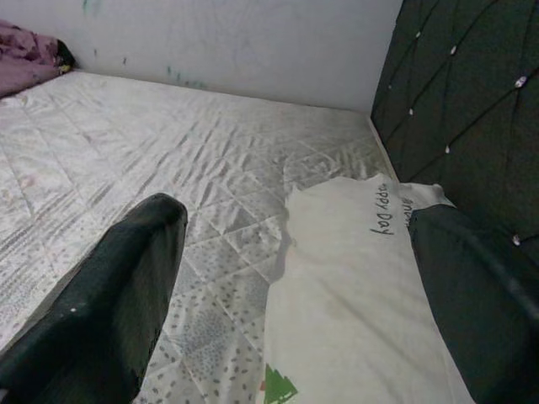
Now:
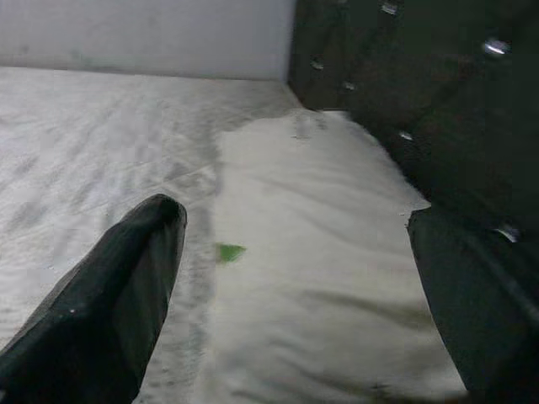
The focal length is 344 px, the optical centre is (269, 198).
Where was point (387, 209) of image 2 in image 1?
hidden
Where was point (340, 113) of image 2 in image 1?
[432, 187]
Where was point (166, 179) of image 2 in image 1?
[227, 230]
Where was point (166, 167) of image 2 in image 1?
[229, 213]
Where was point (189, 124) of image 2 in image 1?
[261, 160]
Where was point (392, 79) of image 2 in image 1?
[509, 168]
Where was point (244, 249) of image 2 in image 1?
[295, 391]
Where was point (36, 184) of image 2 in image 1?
[104, 219]
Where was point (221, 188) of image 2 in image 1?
[280, 276]
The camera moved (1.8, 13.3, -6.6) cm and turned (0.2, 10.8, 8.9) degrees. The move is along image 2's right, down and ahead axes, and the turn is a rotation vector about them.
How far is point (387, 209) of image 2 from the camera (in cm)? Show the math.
Same point in image 1: hidden, so can't triangulate
Depth by eye ≈ 41.6 cm
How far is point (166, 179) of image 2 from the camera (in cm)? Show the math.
Same point in image 1: (227, 230)
Lens distortion: small
With the camera's turn undone = (227, 230) rotated by (-0.2, -10.8, -8.9) degrees = (165, 244)
Parallax in y = 244 − 179 = 65 px
Pixels from centre = 244 − 198 = 46 px
Depth = (focal length × move down − pixels from centre × move ahead) / parallax = (344 × 13.3 − 46 × (-6.6)) / 65 = (4575.2 − (-303.6)) / 65 = 4878.8 / 65 = 75.1 cm
